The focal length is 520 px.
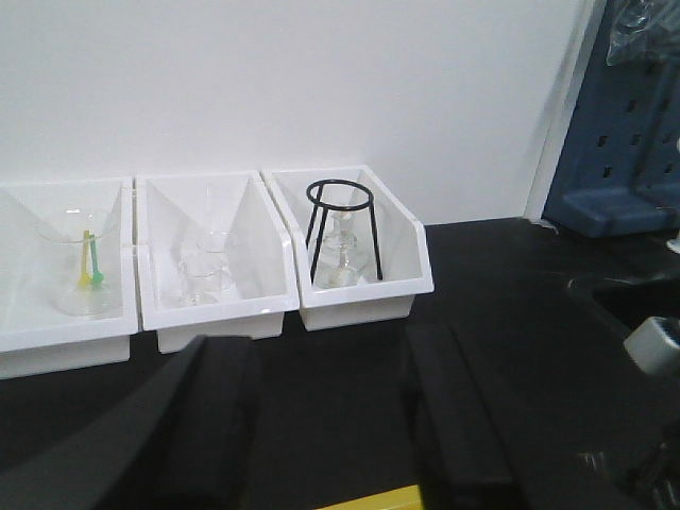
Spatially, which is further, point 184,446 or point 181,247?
point 181,247

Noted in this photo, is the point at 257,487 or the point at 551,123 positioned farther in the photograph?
the point at 551,123

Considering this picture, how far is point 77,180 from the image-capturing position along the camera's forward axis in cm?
65.6

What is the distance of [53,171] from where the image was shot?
0.643 meters

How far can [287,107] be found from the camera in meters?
0.697

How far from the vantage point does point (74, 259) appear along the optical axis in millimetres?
582

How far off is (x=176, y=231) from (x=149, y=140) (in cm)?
12.6

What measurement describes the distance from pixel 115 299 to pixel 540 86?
0.675 meters

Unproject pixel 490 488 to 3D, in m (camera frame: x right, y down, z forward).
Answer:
(0.021, 0.034, 0.070)

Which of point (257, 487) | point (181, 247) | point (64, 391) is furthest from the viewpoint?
point (181, 247)

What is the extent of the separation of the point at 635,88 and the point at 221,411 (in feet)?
3.059

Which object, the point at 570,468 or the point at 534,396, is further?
the point at 534,396

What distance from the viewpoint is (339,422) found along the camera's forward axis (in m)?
0.500

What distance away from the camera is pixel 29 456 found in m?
0.444

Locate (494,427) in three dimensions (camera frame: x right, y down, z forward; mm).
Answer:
(26, 30, 82)

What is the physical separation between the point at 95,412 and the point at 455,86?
2.024ft

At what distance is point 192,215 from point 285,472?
38.1cm

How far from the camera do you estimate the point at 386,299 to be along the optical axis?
0.613m

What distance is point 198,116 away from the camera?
66.6cm

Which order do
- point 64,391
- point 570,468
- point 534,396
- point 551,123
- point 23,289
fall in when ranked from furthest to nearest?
point 551,123
point 23,289
point 534,396
point 64,391
point 570,468

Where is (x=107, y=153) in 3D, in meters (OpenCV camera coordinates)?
(-0.277, -0.099, 0.653)

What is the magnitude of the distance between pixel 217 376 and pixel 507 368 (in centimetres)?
54.9

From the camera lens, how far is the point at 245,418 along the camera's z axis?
3.96 inches
